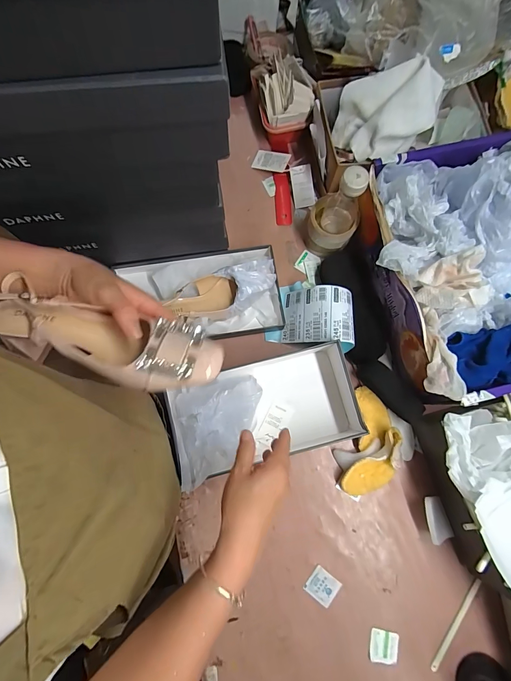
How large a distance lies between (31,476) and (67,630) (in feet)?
0.319

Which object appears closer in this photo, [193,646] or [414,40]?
[193,646]

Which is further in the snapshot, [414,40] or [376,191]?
[414,40]

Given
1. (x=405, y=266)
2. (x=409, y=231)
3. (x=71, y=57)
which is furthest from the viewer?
(x=409, y=231)

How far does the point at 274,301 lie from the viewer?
1.956ft

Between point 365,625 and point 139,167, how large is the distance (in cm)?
74.4

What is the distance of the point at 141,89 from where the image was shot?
269 mm

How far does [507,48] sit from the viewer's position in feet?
1.911

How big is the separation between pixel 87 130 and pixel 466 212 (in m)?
0.521

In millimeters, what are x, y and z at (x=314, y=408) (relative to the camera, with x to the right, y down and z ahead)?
(107, 125, 581)

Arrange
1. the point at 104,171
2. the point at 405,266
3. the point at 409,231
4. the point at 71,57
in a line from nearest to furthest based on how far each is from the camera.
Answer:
1. the point at 71,57
2. the point at 104,171
3. the point at 405,266
4. the point at 409,231

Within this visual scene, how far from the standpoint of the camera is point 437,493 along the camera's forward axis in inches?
21.48

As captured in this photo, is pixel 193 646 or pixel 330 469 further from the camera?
pixel 330 469

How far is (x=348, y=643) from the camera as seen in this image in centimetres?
51.6

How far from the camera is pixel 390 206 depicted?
51.2 cm

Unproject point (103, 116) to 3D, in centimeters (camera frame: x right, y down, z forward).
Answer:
(-13.7, -20.2, 28.7)

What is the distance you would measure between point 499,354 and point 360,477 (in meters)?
0.282

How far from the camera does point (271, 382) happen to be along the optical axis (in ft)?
1.925

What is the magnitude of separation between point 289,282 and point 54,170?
40.8 cm

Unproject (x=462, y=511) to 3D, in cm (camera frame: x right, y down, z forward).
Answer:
(34.1, 28.1, 52.2)

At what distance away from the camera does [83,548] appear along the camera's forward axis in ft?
0.727

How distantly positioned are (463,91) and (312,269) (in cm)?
45.8

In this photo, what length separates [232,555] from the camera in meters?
0.297
